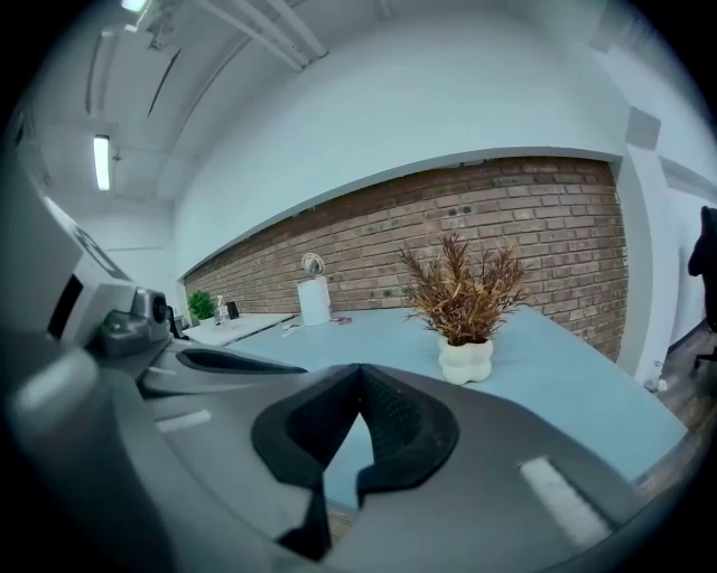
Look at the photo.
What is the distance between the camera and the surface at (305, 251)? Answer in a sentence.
It's 104.9 cm away.

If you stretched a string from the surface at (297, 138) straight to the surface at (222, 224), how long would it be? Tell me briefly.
approx 103.7 cm

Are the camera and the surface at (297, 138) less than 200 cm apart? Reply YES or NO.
YES

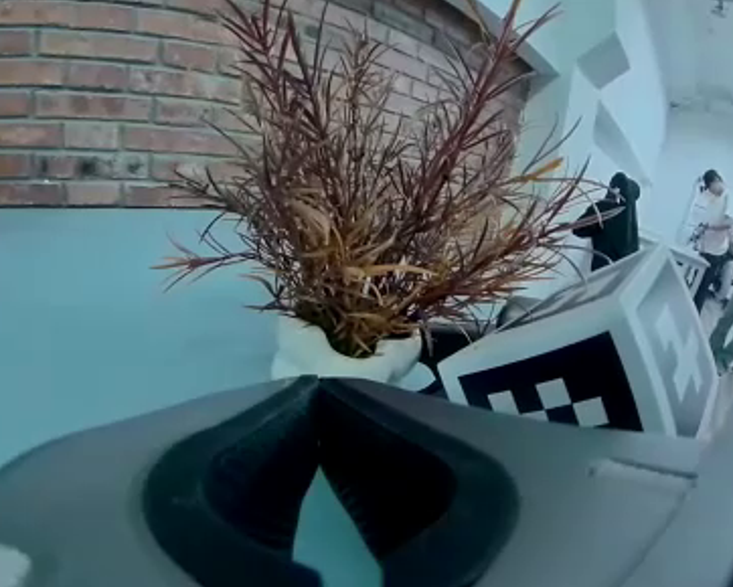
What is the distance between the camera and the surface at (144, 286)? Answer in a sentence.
It's 29.4 cm away.

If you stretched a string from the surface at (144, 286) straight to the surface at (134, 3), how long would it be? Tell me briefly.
approx 52.6 cm

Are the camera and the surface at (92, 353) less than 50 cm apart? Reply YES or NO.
YES

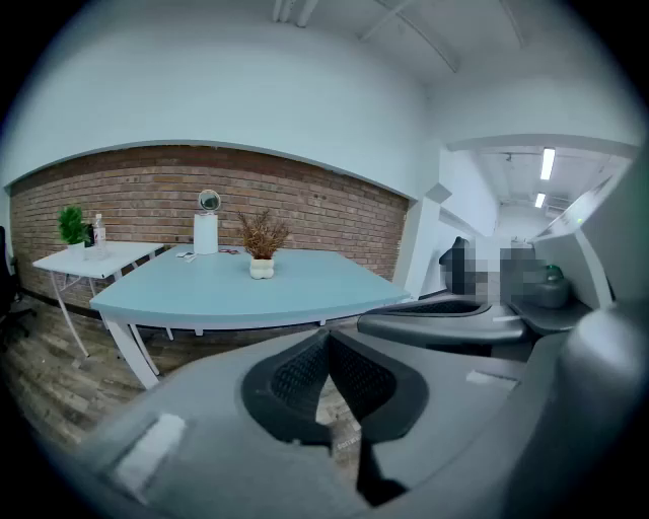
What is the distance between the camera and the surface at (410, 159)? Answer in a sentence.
It's 124.8 cm away.

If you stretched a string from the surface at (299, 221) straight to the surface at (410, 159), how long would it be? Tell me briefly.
approx 125.0 cm

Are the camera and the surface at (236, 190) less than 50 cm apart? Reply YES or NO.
NO

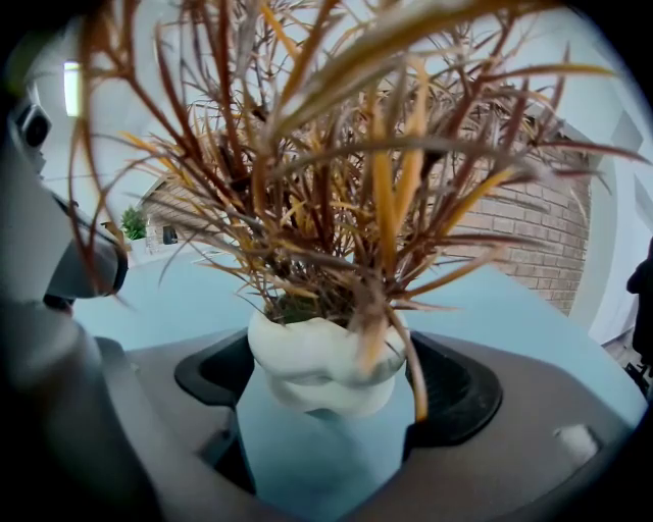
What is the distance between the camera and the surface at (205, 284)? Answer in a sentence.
It's 27.5 cm away.

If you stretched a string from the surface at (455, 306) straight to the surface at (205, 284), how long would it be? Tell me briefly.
approx 46.6 cm

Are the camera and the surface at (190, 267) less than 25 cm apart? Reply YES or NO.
NO

